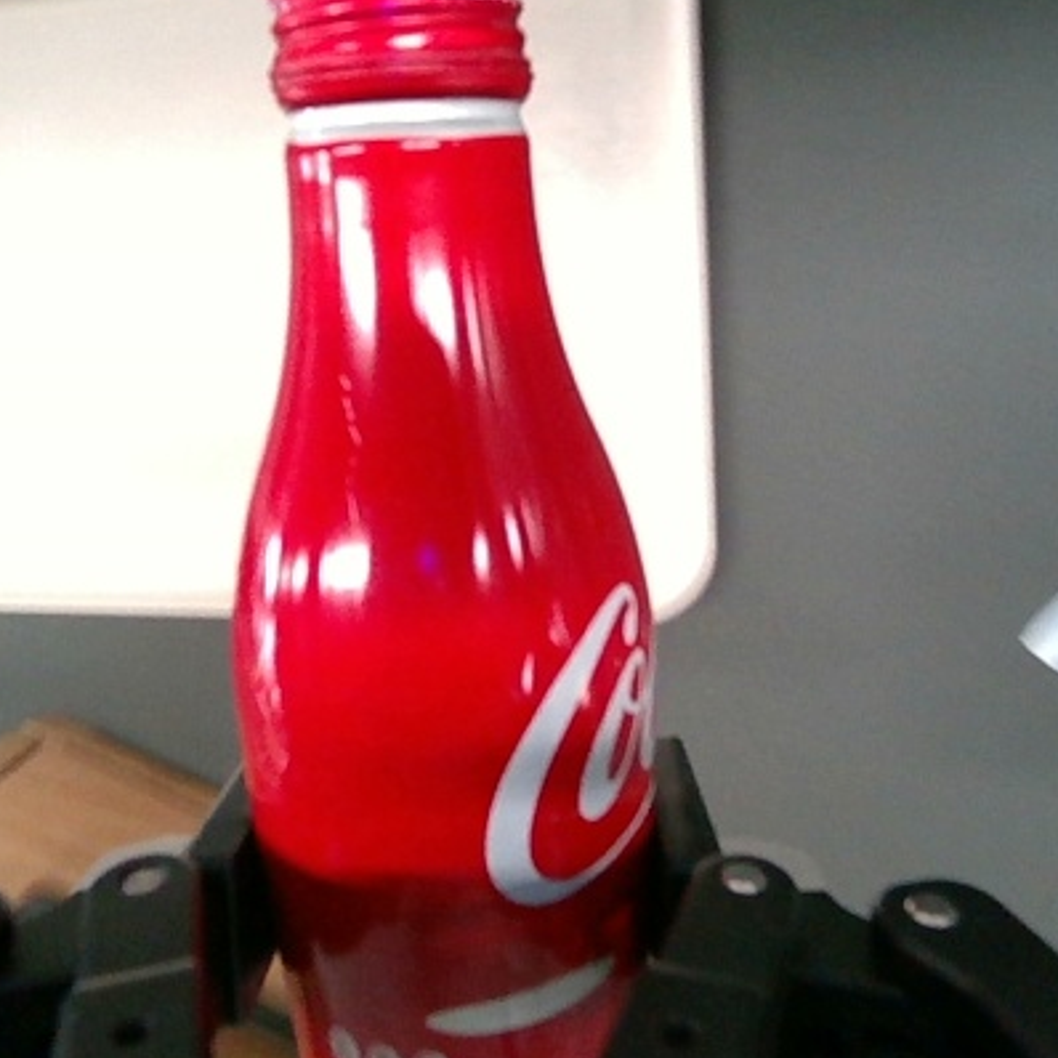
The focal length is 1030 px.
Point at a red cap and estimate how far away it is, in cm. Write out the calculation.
Position in the image: (394, 3)
Edge pixels: (274, 15), (518, 4)
Apparent span = √((518 - 274)² + (15 - 4)²) = 244 px
True span ≈ 2.4 cm
Depth = focal length × true span / apparent span = 1030 × 2.4 / 244 = 10.1 cm
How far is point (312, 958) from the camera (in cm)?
11.7
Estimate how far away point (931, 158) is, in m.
0.360
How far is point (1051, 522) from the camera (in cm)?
37.5
